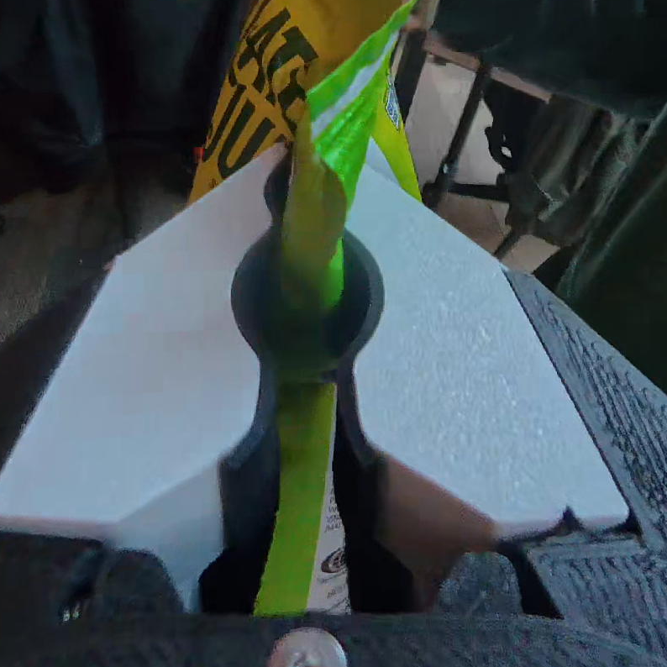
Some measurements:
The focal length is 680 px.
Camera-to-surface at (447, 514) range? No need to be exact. 7 cm
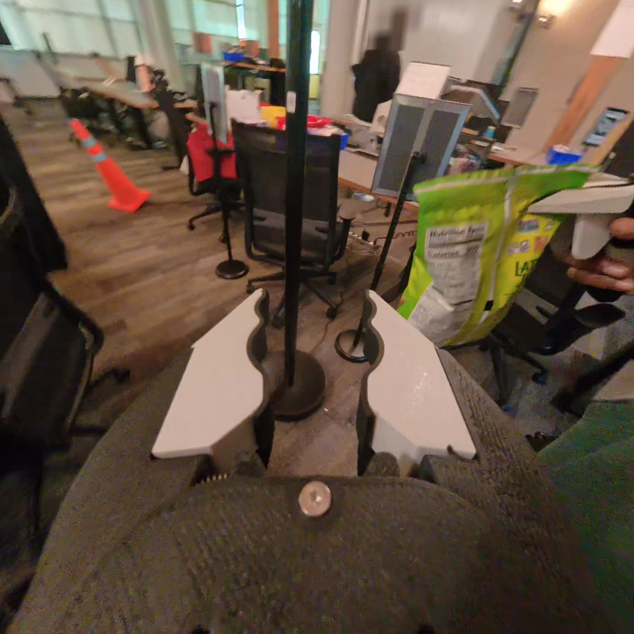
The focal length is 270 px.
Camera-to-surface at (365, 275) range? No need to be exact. 219 cm
